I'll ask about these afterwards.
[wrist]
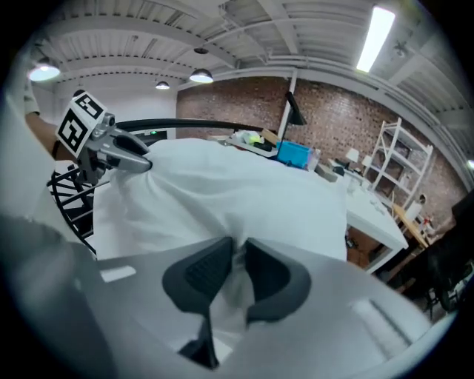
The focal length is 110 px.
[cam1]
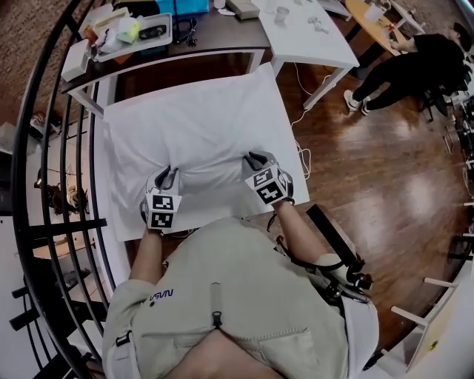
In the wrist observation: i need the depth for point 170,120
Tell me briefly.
From the lens, point 170,120 is about 0.76 meters away.
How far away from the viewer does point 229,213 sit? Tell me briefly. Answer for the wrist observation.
In camera coordinates, point 229,213 has a depth of 0.11 meters.
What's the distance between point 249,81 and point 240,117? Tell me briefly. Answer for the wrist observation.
Going straight from point 249,81 to point 240,117 covers 1.08 meters.
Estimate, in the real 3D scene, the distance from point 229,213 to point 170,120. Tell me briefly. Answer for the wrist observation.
distance from point 229,213 to point 170,120 is roughly 1.00 meters
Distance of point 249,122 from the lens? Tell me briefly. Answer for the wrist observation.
Measured from the camera, point 249,122 is 2.94 meters away.
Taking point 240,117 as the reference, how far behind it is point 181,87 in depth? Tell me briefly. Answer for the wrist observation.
From the camera, point 181,87 is more distant than point 240,117 by 0.91 meters.
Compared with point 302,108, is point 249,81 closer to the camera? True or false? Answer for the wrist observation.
False.
